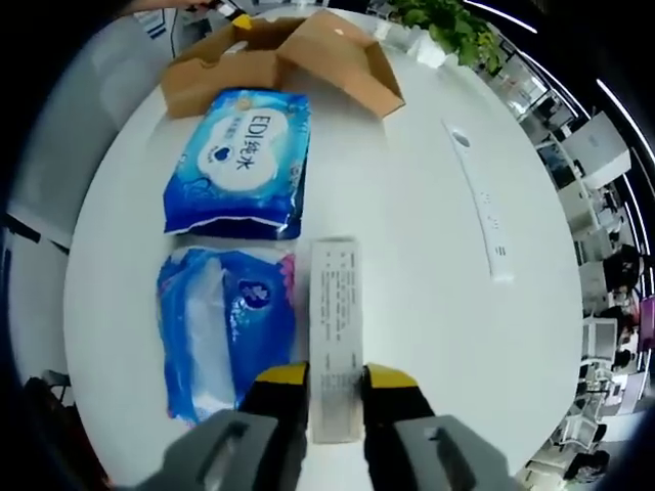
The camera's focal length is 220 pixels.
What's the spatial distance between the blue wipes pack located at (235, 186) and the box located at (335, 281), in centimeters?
10.4
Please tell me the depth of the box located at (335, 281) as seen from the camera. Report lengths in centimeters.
11.5
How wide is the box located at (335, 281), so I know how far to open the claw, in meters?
0.027
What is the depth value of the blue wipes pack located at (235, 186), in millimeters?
142
